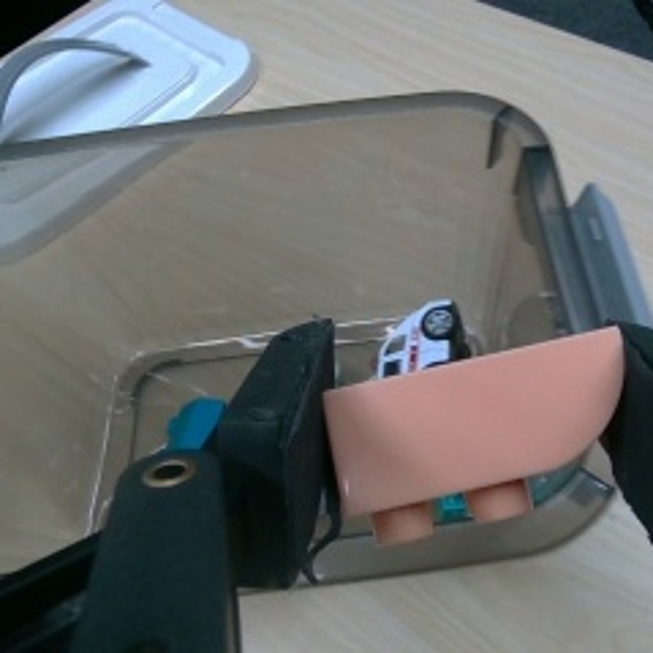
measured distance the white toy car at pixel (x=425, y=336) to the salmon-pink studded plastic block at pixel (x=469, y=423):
17.4 cm
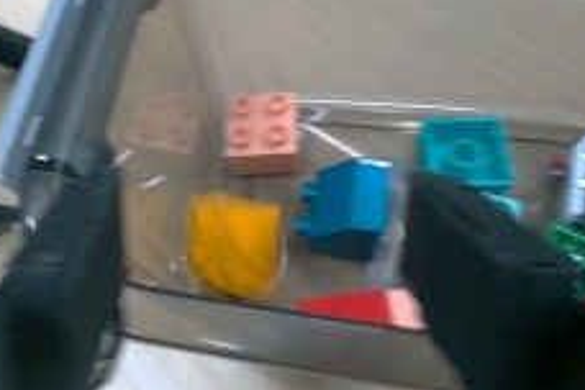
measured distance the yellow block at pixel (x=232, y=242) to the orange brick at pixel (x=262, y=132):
5.7 cm
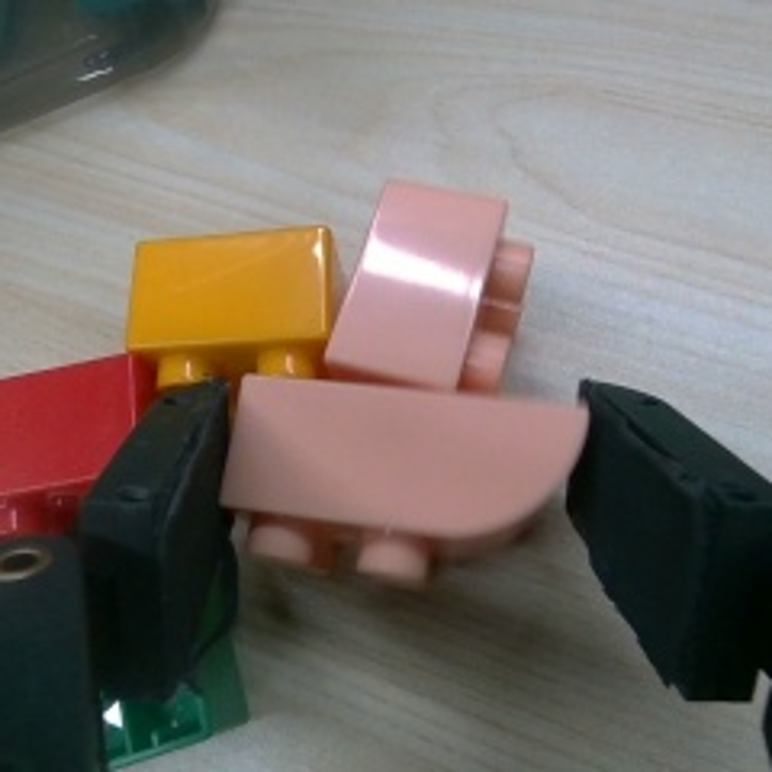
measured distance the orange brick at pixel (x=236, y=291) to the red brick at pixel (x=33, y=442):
3.7 cm
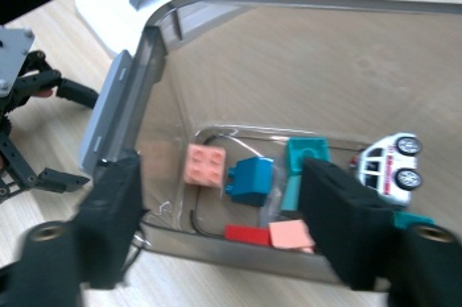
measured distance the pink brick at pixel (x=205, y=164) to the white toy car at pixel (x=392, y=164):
14.4 cm
